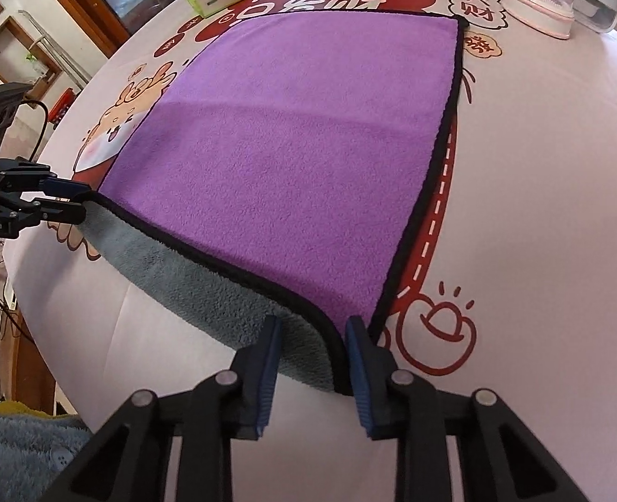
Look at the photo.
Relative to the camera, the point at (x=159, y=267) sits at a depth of 165mm.
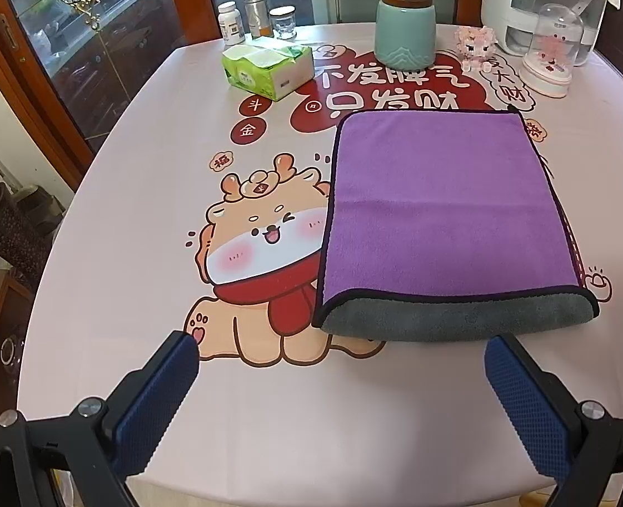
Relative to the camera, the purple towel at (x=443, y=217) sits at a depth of 362mm.
